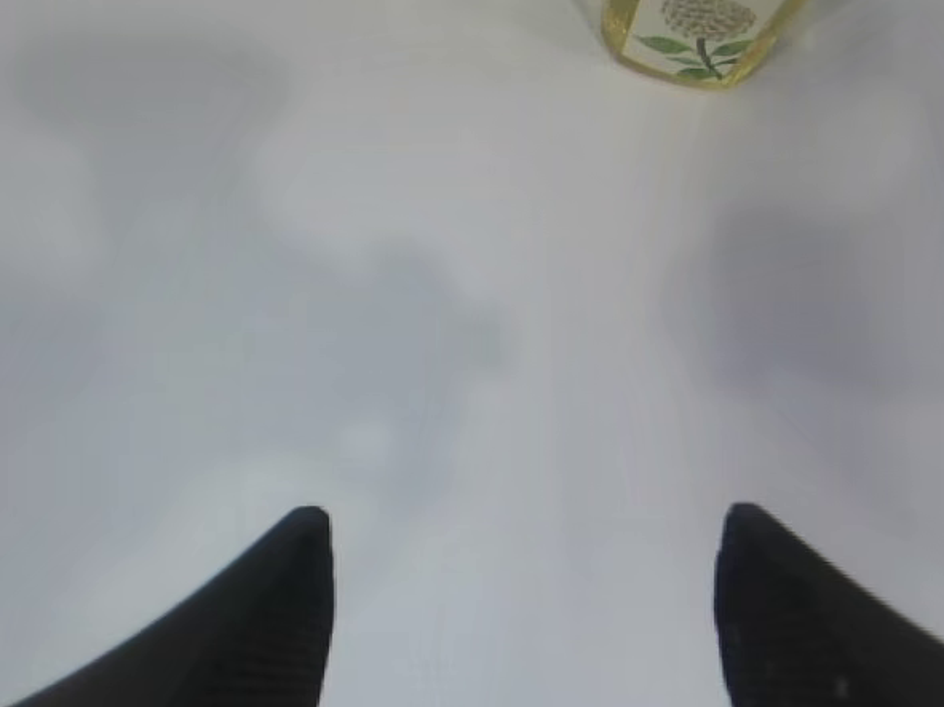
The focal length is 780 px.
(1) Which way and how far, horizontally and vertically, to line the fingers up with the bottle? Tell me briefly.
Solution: 0.059 metres right and 0.075 metres up to line up with the bottle.
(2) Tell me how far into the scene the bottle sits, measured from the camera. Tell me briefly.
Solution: 0.255 metres or so.
